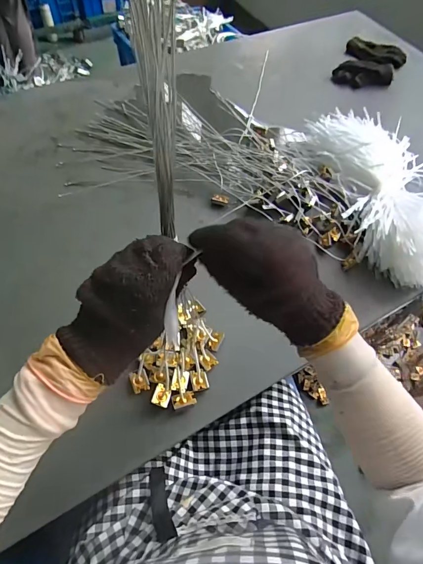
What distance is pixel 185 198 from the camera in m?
0.860

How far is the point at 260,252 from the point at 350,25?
159.0 cm

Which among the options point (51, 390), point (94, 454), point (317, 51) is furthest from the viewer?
point (317, 51)

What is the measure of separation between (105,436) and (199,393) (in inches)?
6.24

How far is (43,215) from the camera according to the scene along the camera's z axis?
761 millimetres

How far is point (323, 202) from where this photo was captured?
0.821 meters

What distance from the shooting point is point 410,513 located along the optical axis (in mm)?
307

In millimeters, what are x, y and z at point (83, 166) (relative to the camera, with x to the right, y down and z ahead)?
(-304, -275, 864)

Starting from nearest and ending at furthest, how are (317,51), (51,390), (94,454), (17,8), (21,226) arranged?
(51,390) → (94,454) → (21,226) → (317,51) → (17,8)

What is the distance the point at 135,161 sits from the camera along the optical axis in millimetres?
883

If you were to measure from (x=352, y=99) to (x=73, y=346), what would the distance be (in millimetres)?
1205

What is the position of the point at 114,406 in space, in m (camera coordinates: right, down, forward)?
(-0.154, 0.197, 0.576)

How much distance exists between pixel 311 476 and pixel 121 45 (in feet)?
5.559

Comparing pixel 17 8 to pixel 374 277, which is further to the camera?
pixel 17 8

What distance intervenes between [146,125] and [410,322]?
1.333m

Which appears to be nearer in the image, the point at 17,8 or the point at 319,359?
the point at 319,359

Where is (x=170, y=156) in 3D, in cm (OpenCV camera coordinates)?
(-9.9, -30.2, 87.3)

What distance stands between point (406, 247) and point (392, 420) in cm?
43.6

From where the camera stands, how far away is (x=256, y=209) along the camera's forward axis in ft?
2.582

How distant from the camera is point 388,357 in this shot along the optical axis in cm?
152.1

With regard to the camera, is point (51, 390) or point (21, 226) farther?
point (21, 226)

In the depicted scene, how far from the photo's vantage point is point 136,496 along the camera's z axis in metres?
0.544

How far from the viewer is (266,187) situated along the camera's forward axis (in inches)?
31.90
